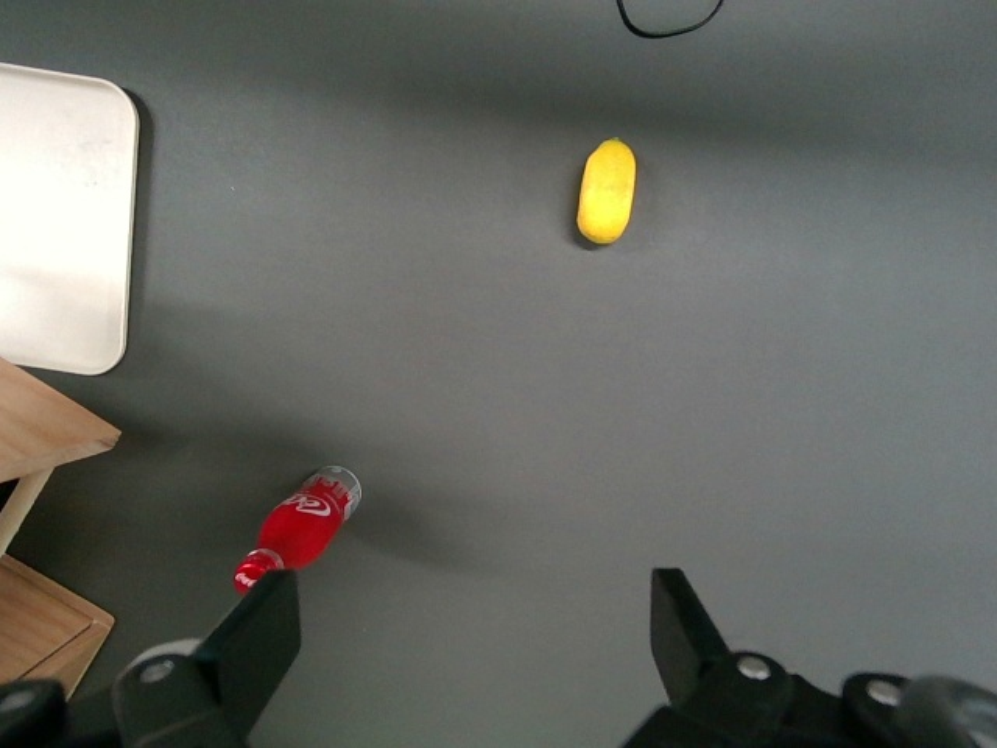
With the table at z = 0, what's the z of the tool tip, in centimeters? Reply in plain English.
The tips are 42.6 centimetres up.
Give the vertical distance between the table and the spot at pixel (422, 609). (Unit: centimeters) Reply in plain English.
It's 0.0 centimetres up.
